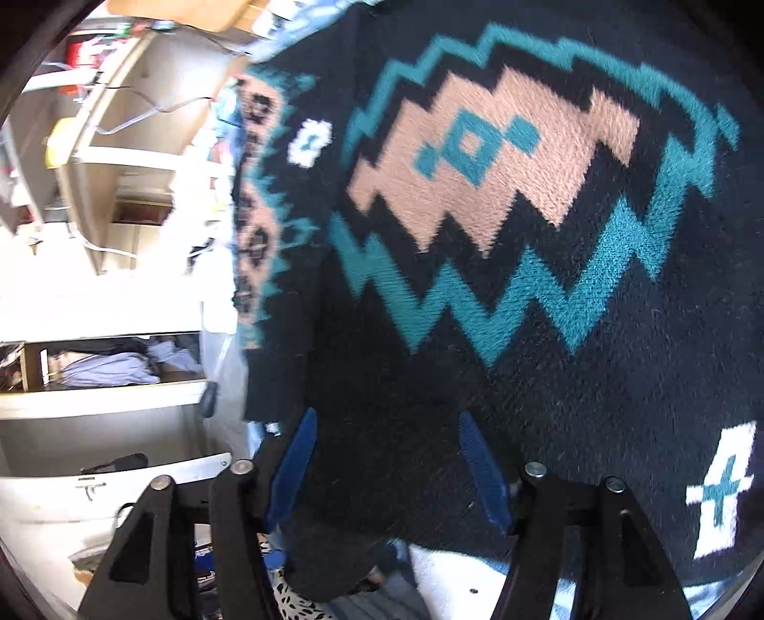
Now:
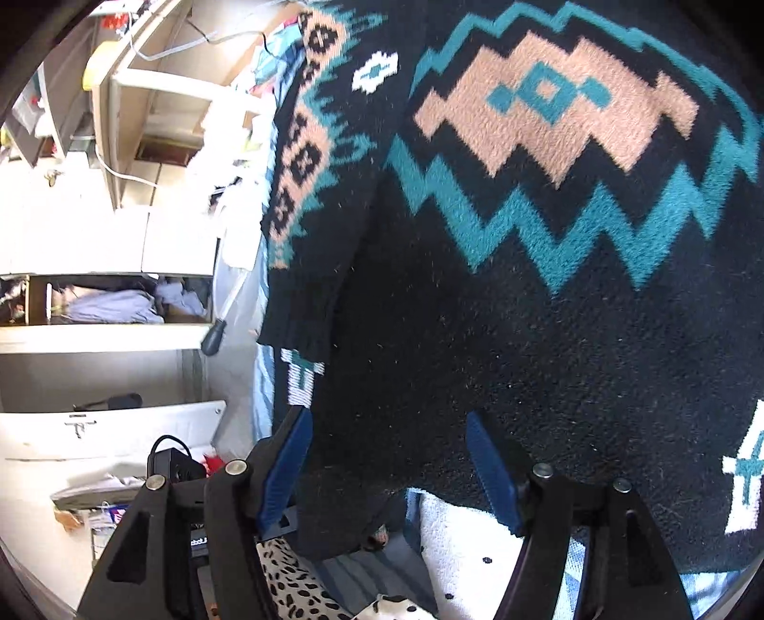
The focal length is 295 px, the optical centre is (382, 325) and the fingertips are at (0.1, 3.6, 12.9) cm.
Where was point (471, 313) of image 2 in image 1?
[417, 389]
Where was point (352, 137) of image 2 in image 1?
[296, 220]
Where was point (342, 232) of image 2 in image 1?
[298, 316]
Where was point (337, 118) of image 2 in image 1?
[281, 197]
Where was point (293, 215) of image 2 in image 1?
[256, 300]
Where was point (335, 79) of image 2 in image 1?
[276, 153]
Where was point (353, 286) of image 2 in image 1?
[316, 365]
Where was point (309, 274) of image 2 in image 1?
[278, 355]
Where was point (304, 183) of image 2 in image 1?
[261, 269]
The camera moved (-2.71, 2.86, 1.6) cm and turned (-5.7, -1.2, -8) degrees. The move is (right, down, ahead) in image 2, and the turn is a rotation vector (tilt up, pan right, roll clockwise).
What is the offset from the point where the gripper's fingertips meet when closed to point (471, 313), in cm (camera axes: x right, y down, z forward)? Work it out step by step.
Same point in image 1: (417, 389)
Lens distortion: small
With the camera's turn undone = (417, 389) rotated by (5.7, 1.2, 8) degrees = (416, 364)
Disparity in x = 416 - 471 = -55 px
Pixels from centre = 416 - 382 = 34 px
Depth = (focal length · move right - pixels from centre · move ahead) / disparity = (295 · (-2.71) - 34 · 1.6) / (-55) = (-799.45 - 54.4) / (-55) = -853.85 / (-55) = 15.5 cm
Right of the camera = (x - centre x) · depth / focal length = (471 - 382) · 15.5 / 295 = 4.7 cm
Down from the camera = (y - centre y) · depth / focal length = (313 - 325) · 15.5 / 295 = -0.6 cm
From the fingertips = (right, down, depth) - fingertips = (4.7, -0.6, 15.5) - (0.1, 3.6, 12.9) = (4.6, -4.2, 2.6) cm
Would the fingertips close on that exact spot? no
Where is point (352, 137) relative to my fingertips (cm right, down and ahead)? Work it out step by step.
Same point in image 1: (296, 220)
Lens distortion: too large to triangulate
Estimated depth ≈ 18.3 cm
Right of the camera ≈ -2.2 cm
Down from the camera ≈ -13.8 cm
From the fingertips = (right, down, depth) - fingertips = (-2.2, -13.8, 18.3) - (0.1, 3.6, 12.9) = (-2.3, -17.4, 5.4) cm
Would the fingertips close on that exact spot? no
